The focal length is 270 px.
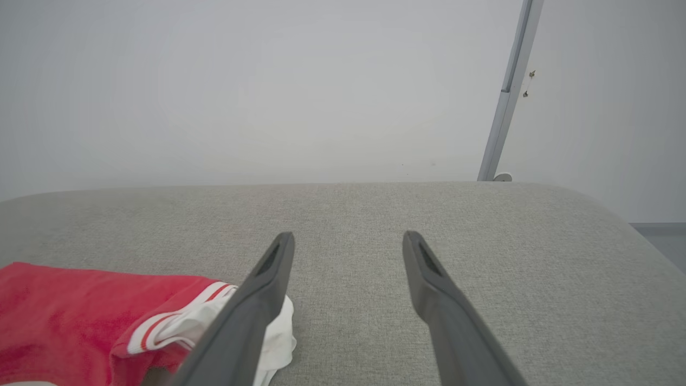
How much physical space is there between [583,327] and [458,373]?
25.0 centimetres

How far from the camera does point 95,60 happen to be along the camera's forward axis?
18.83 inches

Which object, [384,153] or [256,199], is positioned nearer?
[256,199]

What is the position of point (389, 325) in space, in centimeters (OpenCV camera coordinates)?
(4.0, 11.2, 22.7)

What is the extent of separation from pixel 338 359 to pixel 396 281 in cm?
8.9

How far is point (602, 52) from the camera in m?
0.51

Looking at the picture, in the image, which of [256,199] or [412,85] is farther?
[412,85]

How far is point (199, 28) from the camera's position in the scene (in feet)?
1.48

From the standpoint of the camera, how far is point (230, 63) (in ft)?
1.59

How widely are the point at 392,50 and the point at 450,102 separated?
15.2 centimetres

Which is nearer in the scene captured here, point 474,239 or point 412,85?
point 474,239

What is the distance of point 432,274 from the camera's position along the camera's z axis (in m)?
0.08

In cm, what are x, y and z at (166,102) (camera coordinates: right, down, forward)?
(-34.8, -17.9, 52.4)

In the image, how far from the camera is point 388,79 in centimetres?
50.0

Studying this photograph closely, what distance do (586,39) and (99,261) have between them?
855 mm

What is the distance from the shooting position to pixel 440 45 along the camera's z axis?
1.532 ft

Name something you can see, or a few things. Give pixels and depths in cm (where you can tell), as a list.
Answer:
- garment (77, 302)
- slanted metal pole (510, 90): 54.8 cm

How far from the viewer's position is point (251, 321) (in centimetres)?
7.2
